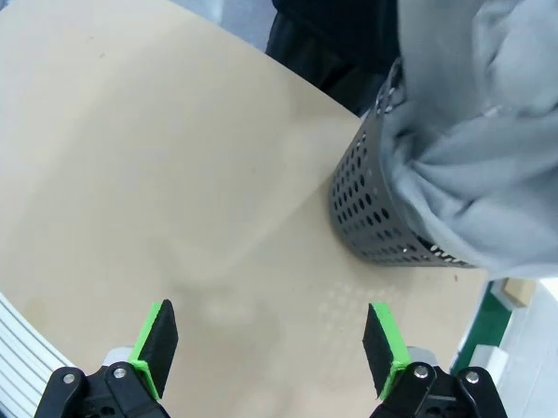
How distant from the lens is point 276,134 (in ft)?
1.718

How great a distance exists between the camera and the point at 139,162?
0.460 meters

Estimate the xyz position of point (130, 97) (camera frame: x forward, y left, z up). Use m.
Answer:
(0.485, 0.236, 0.180)

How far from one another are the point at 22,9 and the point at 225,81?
0.526 metres

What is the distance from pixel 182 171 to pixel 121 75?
211 millimetres

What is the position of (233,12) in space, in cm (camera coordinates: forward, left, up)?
(170.5, 25.8, 113.5)

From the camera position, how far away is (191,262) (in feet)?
1.442

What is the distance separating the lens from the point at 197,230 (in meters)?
0.454

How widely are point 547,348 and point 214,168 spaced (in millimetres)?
1556

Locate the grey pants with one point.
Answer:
[478, 162]

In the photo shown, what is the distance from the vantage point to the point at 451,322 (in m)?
0.509

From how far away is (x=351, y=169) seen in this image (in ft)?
1.300

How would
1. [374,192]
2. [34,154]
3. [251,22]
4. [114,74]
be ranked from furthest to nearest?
[251,22] → [114,74] → [34,154] → [374,192]

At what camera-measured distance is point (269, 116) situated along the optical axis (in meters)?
0.530

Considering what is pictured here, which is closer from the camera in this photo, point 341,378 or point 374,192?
point 374,192

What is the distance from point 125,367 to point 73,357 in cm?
39.2

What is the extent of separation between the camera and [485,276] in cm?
55.1

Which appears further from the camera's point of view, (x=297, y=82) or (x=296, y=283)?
(x=297, y=82)
